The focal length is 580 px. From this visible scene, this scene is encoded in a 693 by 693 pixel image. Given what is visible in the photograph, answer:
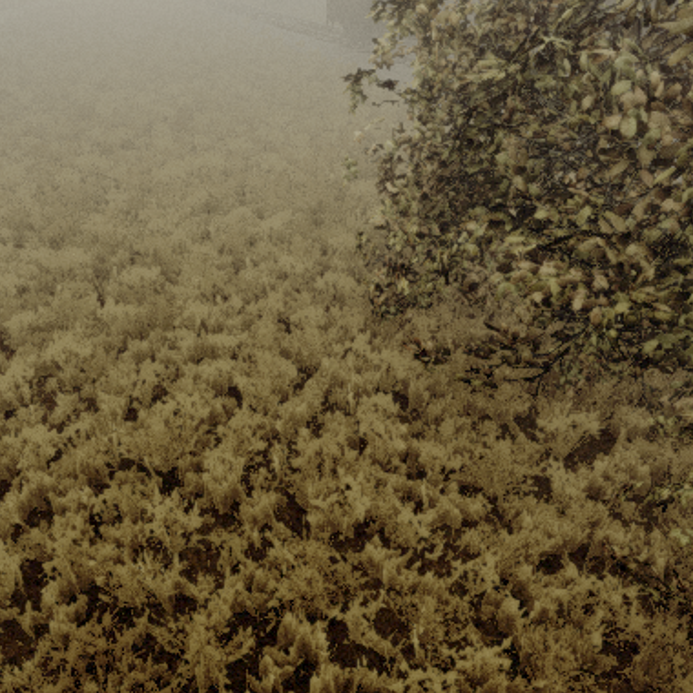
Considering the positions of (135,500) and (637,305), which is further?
(135,500)

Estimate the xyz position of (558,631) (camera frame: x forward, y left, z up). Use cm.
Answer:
(489, -156, -217)

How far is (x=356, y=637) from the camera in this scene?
4.96 metres

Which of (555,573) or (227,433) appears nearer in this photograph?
(555,573)

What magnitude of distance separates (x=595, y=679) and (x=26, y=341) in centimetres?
773

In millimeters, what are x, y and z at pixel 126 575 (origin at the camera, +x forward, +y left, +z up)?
(4685, 1837, -1884)

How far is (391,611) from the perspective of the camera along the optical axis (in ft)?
17.2

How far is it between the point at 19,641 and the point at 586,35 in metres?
7.07

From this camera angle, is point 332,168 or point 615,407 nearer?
point 615,407

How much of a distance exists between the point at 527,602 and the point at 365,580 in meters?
1.36

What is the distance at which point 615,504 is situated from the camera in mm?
6298

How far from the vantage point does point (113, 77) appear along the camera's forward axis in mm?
22726

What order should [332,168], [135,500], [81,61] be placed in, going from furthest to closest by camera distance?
[81,61] > [332,168] > [135,500]

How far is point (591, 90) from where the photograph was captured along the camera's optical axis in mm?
4737

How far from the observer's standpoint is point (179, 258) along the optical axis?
9472 mm

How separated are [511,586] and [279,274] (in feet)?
19.2

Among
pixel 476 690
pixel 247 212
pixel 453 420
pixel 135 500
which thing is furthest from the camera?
pixel 247 212

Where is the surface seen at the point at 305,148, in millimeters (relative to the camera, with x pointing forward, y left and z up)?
(15384, 1186, 5323)

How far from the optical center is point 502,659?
450cm

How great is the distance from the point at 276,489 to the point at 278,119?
13.3m

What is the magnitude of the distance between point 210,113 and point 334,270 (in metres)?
9.63

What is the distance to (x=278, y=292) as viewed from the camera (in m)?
9.04

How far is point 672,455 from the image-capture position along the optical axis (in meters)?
6.37
